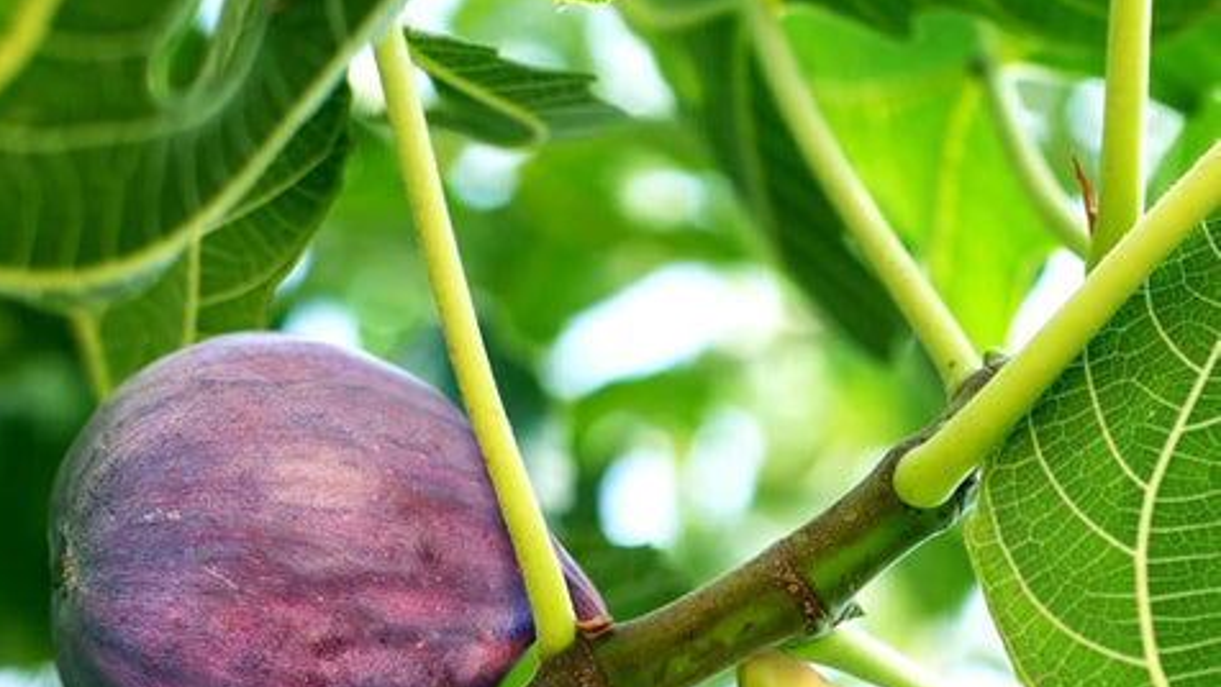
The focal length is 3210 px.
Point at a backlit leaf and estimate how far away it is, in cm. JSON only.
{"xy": [1124, 554], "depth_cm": 28.8}
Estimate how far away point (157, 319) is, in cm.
36.2
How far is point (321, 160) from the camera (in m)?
0.33
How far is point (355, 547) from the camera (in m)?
0.30
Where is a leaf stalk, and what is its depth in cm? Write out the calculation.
Location: (1058, 339)
Edge pixels: (906, 501), (1219, 144)
Span in the image = √((1219 - 906)² + (501 - 144)²) = 475 px
True span ≈ 4.1 cm
Depth = focal length · true span / span in the image = 3210 · 4.1 / 475 = 27.7 cm
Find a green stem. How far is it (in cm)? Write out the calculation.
Location: (473, 349)
Edge pixels: (386, 32), (555, 652)
Span in the image = √((555 - 386)² + (652 - 32)²) = 643 px
True span ≈ 5.9 cm
Depth = focal length · true span / span in the image = 3210 · 5.9 / 643 = 29.5 cm
